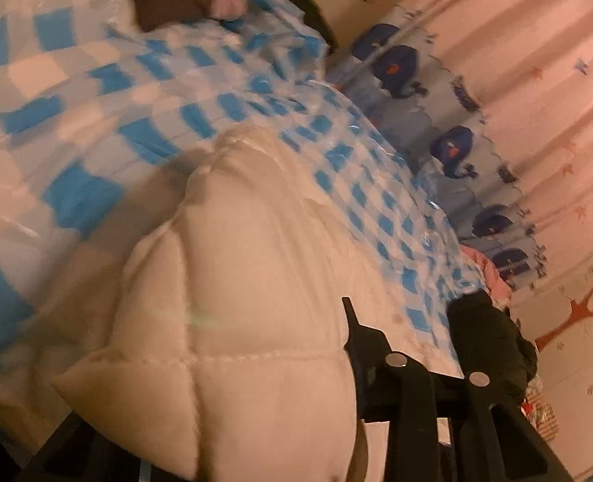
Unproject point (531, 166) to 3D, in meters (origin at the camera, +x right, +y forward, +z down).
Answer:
(1.121, 0.977, -0.345)

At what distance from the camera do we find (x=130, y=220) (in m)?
0.187

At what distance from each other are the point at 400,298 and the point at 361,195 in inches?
11.45

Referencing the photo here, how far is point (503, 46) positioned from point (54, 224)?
1444 millimetres

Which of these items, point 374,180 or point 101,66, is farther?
point 374,180

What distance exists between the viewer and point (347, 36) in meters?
1.002

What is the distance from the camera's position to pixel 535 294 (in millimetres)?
1397

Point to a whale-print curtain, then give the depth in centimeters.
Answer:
[458, 141], 99.3 centimeters

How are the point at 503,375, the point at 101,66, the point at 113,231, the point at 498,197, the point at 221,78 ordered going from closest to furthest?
the point at 113,231 < the point at 101,66 < the point at 221,78 < the point at 503,375 < the point at 498,197

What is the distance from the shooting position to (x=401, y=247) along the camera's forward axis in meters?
0.760

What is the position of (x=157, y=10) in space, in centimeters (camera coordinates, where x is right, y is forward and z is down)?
(-21.1, 28.7, -34.8)

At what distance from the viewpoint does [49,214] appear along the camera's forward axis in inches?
5.09

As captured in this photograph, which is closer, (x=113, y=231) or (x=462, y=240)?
(x=113, y=231)

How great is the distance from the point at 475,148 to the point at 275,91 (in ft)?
3.056

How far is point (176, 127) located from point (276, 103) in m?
0.361

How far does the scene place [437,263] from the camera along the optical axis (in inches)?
33.90

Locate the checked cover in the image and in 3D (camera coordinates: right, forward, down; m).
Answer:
(65, 117), at (-0.183, 0.154, -0.096)

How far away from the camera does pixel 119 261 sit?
16.5 centimetres

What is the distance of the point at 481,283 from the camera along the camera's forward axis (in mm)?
1232
